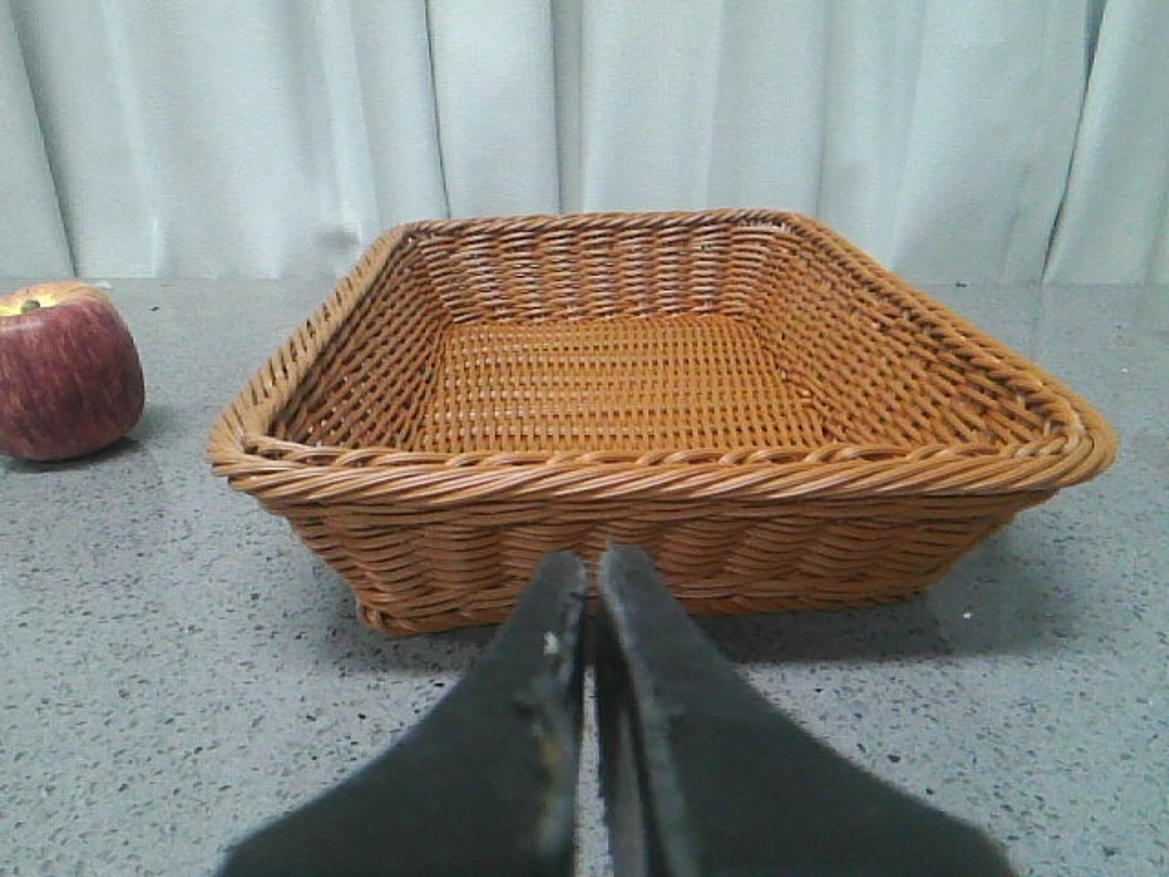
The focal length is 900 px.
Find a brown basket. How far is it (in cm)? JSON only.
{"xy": [713, 388], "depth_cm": 42.2}
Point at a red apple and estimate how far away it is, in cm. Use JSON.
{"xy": [70, 369], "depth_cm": 35.3}
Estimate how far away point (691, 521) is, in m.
0.236
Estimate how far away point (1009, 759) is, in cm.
22.2
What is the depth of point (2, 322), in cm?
34.8
